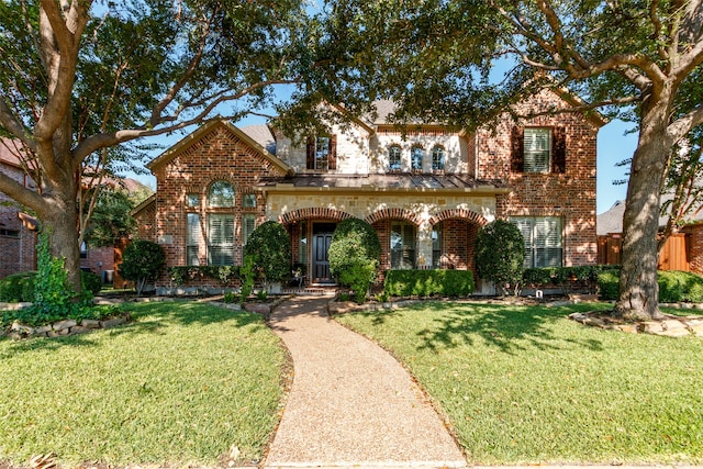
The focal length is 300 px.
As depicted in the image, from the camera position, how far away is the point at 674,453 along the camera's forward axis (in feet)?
8.60

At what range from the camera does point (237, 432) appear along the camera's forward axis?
2.86 meters

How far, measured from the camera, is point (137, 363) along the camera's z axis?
13.6 ft

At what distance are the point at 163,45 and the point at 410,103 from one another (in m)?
6.61

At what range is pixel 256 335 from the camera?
225 inches

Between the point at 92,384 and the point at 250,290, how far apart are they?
16.3 ft

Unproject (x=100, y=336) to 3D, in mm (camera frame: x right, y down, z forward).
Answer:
(-4353, 1772, 5211)

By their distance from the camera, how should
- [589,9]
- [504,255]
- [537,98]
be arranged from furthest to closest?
[537,98], [504,255], [589,9]

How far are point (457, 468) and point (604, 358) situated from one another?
3343 mm

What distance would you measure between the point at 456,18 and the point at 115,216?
17830 millimetres

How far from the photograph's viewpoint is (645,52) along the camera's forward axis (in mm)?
5656

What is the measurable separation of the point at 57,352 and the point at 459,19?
879 centimetres

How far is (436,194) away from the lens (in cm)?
1087

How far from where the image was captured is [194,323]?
6.18 metres

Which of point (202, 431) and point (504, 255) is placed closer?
point (202, 431)

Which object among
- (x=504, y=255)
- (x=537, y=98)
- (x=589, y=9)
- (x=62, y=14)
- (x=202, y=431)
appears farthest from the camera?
(x=537, y=98)

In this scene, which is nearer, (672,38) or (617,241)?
(672,38)

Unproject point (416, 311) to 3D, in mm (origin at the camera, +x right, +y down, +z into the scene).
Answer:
(1625, 1911, 7469)

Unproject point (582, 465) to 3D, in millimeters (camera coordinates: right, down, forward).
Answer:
(1943, 1939, 2525)

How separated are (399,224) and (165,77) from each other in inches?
351

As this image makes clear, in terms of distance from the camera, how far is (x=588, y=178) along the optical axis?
37.8 ft

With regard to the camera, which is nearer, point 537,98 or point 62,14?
point 62,14

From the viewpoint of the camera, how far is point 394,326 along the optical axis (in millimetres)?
6281
